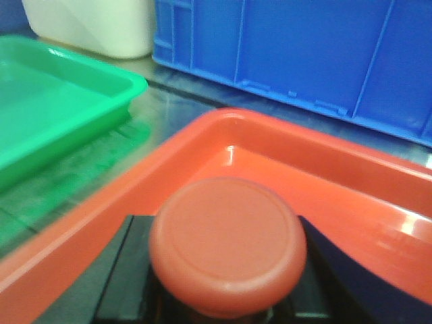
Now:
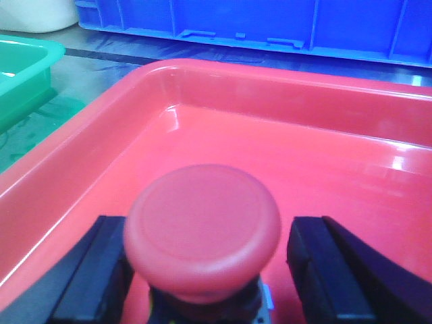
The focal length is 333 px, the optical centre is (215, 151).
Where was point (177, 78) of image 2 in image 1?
[239, 126]
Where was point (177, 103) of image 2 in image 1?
[235, 146]
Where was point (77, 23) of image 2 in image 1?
[150, 55]
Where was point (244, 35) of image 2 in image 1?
[295, 94]
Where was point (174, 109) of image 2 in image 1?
[232, 149]
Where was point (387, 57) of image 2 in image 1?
[419, 136]
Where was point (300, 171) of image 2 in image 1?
[335, 224]
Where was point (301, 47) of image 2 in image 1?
[344, 114]
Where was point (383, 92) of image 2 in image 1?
[413, 172]
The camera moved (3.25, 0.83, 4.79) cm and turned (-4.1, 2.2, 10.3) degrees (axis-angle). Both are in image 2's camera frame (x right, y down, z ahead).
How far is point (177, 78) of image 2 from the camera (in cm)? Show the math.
In image 1: (239, 126)
Lens distortion: small
Corrected for the turn = (239, 126) rotated by (4.1, -2.2, -10.3) degrees = (219, 99)
Parallax in x = 219 - 177 = 42 px
Pixels from centre = 219 - 215 = 4 px
Depth = (focal length * move right - pixels from centre * move ahead) / parallax = (333 * 3.25 - 4 * 4.79) / 42 = (1082.25 - 19.16) / 42 = 1063.09 / 42 = 25.3 cm
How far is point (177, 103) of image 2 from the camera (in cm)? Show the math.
In image 1: (235, 146)
Lens distortion: small
Corrected for the turn = (235, 146) rotated by (4.1, -2.2, -10.3) degrees = (219, 120)
Parallax in x = 219 - 177 = 42 px
Pixels from centre = 219 - 215 = 4 px
Depth = (focal length * move right - pixels from centre * move ahead) / parallax = (333 * 3.25 - 4 * 4.79) / 42 = (1082.25 - 19.16) / 42 = 1063.09 / 42 = 25.3 cm
